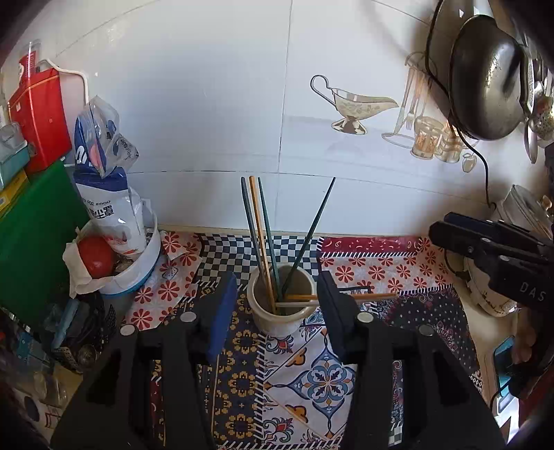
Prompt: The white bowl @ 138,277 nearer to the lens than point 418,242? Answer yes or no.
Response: Yes.

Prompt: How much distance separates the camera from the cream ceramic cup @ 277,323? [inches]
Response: 9.7in.

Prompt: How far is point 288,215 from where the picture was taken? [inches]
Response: 15.2in.

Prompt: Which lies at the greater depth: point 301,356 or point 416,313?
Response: Point 416,313.

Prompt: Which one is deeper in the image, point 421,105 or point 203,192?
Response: Point 203,192.

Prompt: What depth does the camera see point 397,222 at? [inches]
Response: 15.6in.

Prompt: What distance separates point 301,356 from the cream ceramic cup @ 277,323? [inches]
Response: 3.6in.

